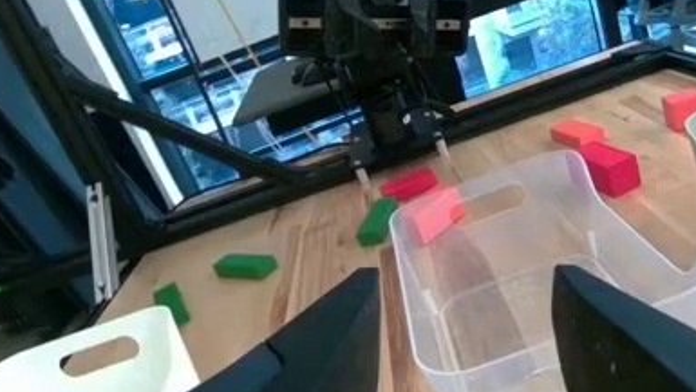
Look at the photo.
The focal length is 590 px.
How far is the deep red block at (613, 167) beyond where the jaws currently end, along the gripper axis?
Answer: 37.1 cm.
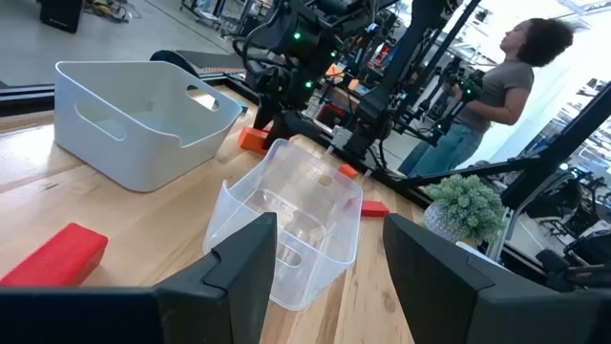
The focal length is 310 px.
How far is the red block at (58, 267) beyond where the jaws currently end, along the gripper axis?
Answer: 6.9 cm.
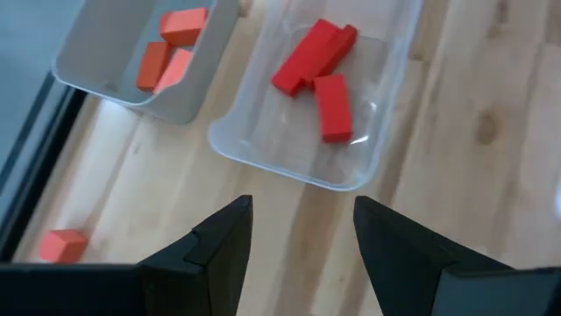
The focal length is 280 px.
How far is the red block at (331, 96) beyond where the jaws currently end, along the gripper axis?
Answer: 18.7 cm.
